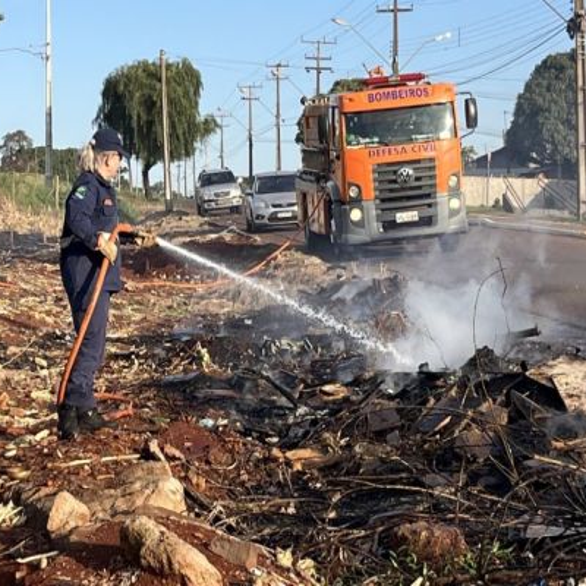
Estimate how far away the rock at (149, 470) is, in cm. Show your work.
Edges: (121, 475), (171, 470)
True span ~ 27.9 cm
Span in pixels = sqrt((171 - 121)**2 + (475 - 470)**2) = 50 px
Focal length ~ 1040 px
Depth = focal length * true span / span in pixels = 1040 * 27.9 / 50 = 580.3 cm
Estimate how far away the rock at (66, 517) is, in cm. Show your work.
Edges: (64, 491), (64, 535)
True span ~ 21.3 cm
Span in pixels = 535 - 491 = 44 px
Depth = focal length * true span / span in pixels = 1040 * 21.3 / 44 = 503.5 cm
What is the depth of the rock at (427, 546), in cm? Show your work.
Edges: (396, 536), (467, 544)
True span ~ 31.7 cm
Span in pixels = sqrt((467 - 396)**2 + (544 - 536)**2) = 71 px
Depth = focal length * true span / span in pixels = 1040 * 31.7 / 71 = 464.3 cm
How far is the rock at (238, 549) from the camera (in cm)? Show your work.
Edges: (208, 543), (259, 558)
True span ~ 22.6 cm
Span in pixels = sqrt((259 - 208)**2 + (558 - 543)**2) = 53 px
Depth = focal length * true span / span in pixels = 1040 * 22.6 / 53 = 443.5 cm
